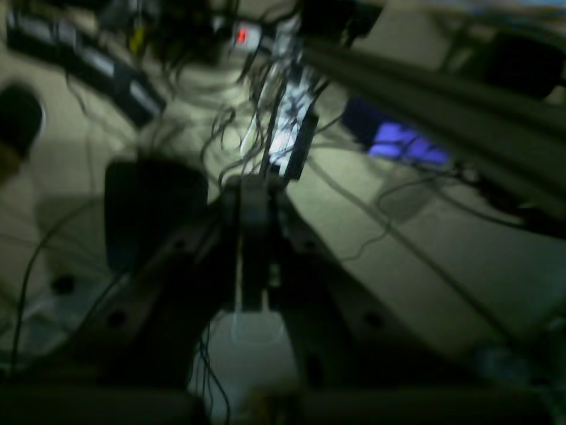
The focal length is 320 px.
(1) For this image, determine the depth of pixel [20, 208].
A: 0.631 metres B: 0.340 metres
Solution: A
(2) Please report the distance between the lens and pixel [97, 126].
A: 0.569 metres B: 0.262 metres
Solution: A
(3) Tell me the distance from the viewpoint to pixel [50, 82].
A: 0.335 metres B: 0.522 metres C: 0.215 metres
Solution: B
